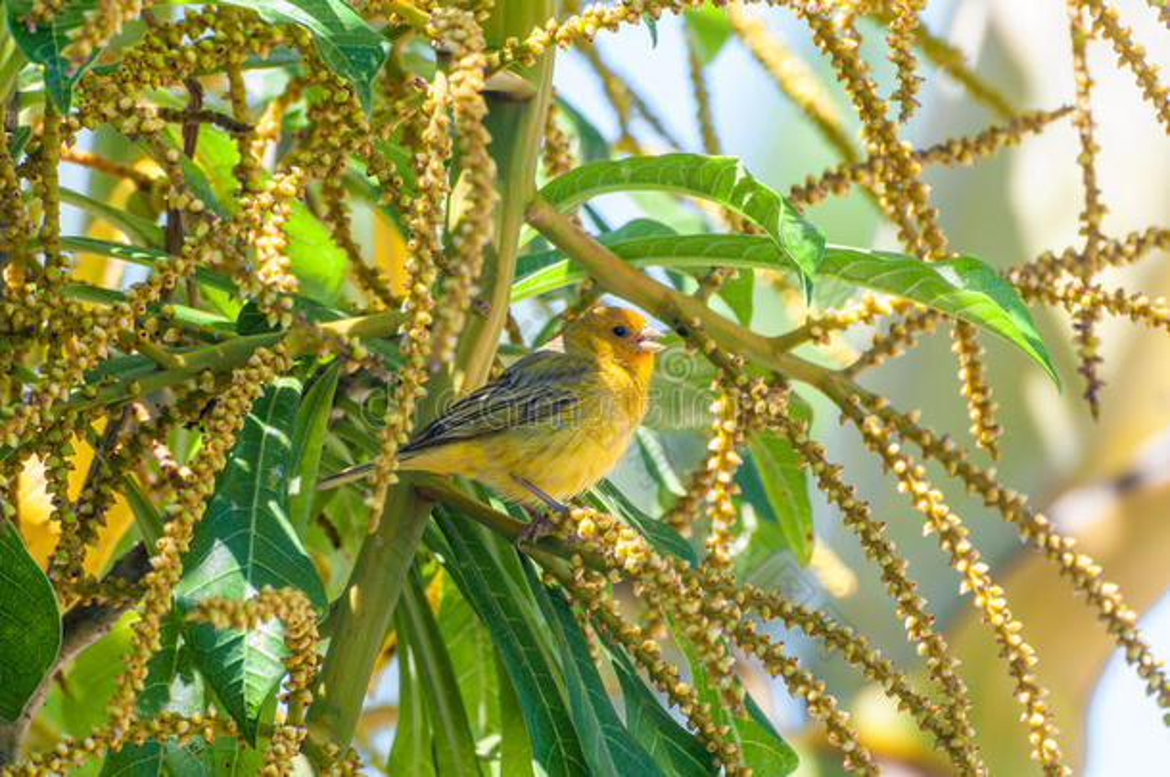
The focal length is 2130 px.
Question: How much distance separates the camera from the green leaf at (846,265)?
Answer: approx. 30.4in

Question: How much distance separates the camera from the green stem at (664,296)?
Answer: approx. 30.1in

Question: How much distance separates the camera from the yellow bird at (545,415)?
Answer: approx. 37.3in

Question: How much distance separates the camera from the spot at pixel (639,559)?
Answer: approx. 27.0in

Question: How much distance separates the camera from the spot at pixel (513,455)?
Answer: approx. 35.8in

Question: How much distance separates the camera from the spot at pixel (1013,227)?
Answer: approx. 48.3in

